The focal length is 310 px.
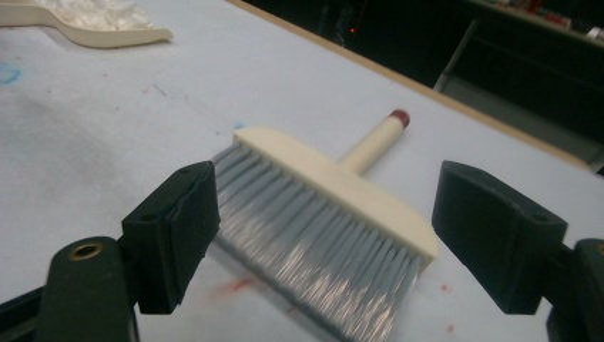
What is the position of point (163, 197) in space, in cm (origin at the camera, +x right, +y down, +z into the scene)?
(-3.3, 0.6, 7.4)

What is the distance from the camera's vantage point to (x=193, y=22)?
443 millimetres

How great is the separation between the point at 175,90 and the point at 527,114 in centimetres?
163.8

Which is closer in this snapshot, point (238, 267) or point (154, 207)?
point (154, 207)

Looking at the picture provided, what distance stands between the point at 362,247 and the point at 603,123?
65.30 inches

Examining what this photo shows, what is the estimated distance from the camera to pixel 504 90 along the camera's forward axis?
4.726 feet

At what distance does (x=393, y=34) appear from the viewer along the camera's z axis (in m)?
1.759

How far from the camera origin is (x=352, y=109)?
1.153 feet

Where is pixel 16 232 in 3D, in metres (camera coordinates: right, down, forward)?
(-0.146, 0.032, 0.158)

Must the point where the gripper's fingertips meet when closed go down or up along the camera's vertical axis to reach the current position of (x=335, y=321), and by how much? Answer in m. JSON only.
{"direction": "down", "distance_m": 0.068}

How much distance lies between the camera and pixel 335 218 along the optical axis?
0.196 metres

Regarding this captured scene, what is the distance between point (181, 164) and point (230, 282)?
0.098 meters

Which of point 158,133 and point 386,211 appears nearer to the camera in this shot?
point 386,211

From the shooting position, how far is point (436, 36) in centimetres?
154.6

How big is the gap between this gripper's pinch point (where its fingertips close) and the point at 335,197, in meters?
0.091

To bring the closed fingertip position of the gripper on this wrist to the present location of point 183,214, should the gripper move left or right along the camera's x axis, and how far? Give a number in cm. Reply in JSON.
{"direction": "left", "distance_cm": 3.7}

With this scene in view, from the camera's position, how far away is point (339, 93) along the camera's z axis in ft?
1.234

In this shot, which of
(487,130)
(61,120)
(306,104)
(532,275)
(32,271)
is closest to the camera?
(532,275)

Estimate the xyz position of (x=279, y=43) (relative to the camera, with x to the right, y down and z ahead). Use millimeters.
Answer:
(-32, -189, 459)

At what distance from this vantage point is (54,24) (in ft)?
1.073

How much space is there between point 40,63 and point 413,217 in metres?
0.341

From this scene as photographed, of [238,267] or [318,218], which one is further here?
[318,218]

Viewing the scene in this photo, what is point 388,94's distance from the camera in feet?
1.342

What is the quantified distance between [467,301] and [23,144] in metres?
0.304

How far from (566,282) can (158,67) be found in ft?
1.156

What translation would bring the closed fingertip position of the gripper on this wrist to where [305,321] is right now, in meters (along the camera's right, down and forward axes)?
(-0.007, 0.071, 0.046)

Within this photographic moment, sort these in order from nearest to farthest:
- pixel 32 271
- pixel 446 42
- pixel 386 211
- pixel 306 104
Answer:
1. pixel 32 271
2. pixel 386 211
3. pixel 306 104
4. pixel 446 42
